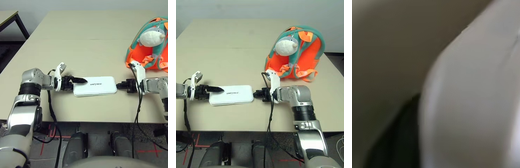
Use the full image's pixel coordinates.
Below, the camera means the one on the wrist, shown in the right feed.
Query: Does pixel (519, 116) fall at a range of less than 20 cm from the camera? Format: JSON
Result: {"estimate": true}
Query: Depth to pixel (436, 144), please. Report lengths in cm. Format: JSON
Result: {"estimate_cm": 8.5}
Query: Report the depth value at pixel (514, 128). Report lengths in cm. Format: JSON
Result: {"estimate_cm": 7.8}
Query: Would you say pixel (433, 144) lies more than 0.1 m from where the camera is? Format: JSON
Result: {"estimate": false}
